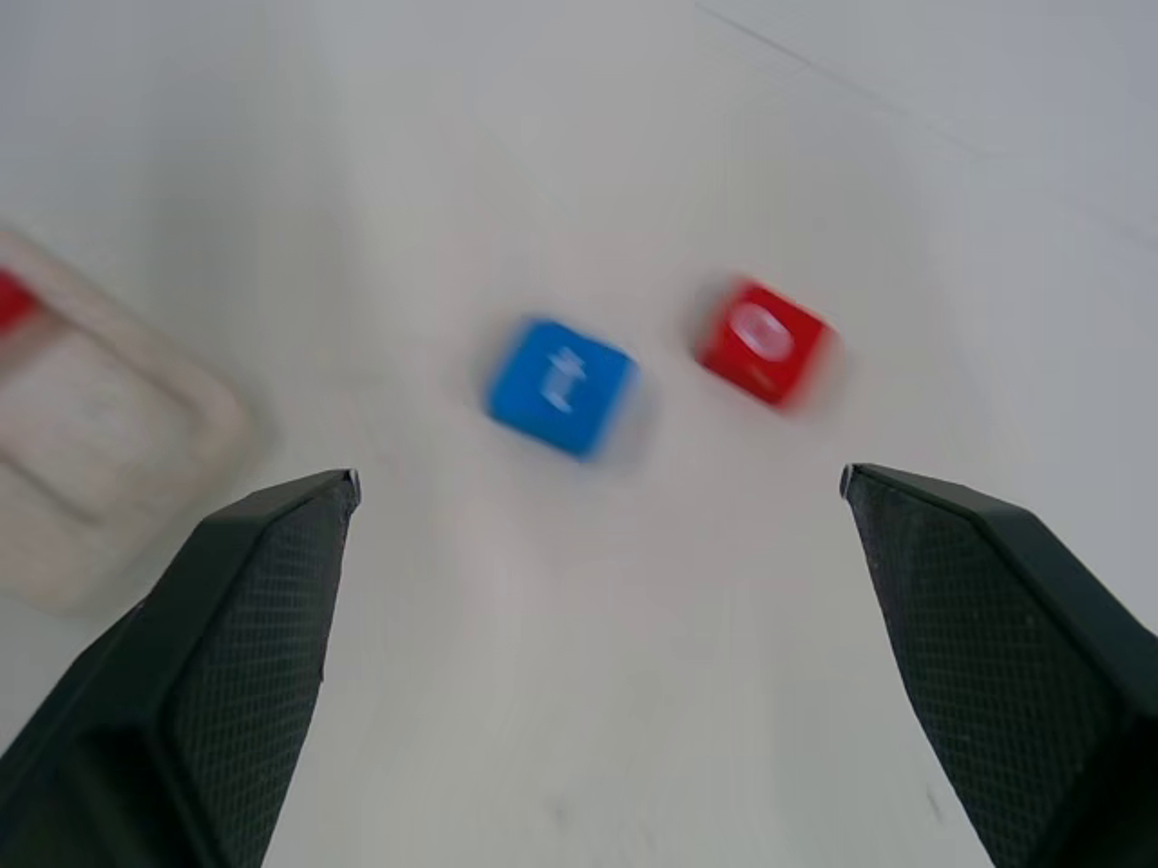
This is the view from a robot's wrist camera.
Shifting the blue block at (556,393) which way, left or right in the camera view, would widen the horizontal gap between it and the red block at (766,344)?
Answer:
left
Suppose the robot wants the red block at (766,344) dead centre in its view. Should it rotate the camera right or left?
Answer:
right
